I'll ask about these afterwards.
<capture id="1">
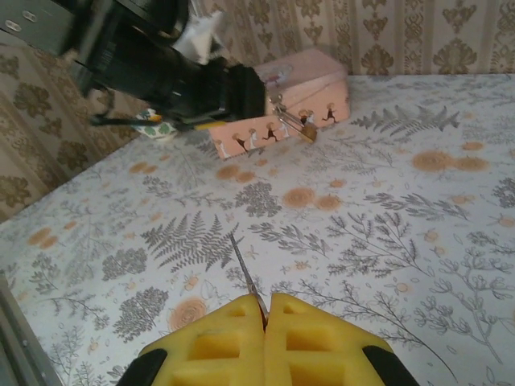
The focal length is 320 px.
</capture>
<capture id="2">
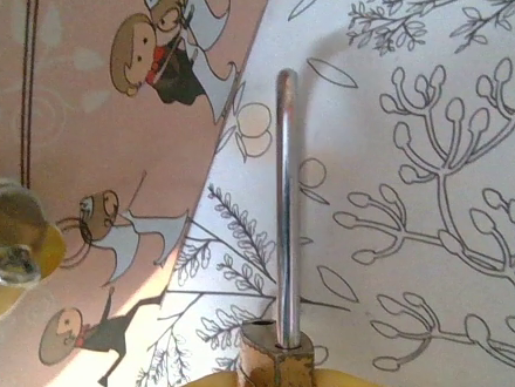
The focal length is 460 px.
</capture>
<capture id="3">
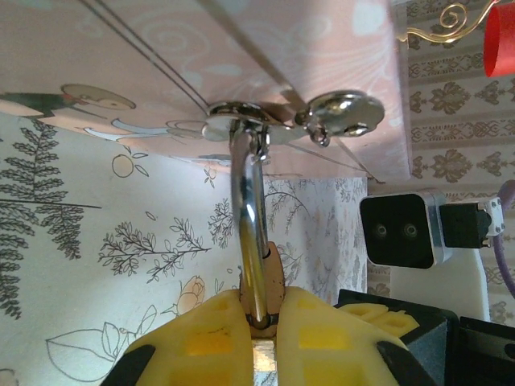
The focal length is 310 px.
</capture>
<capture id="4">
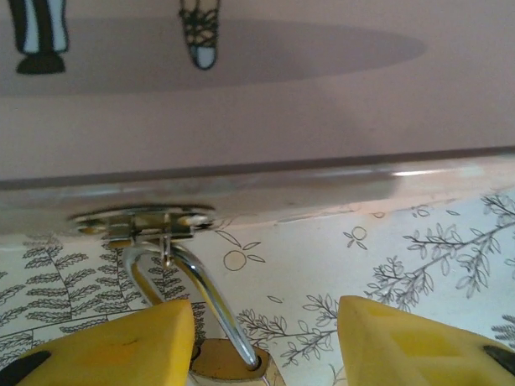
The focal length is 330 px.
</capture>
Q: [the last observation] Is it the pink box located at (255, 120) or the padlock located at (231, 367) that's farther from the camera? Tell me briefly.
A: I'd go with the padlock.
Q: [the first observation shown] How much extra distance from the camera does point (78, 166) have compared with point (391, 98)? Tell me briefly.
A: 19.3 cm, approximately.
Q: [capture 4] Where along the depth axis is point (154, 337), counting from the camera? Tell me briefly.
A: Somewhere near 7.0 cm.
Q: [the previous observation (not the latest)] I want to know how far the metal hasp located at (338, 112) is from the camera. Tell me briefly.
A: Estimated at 6.6 cm.
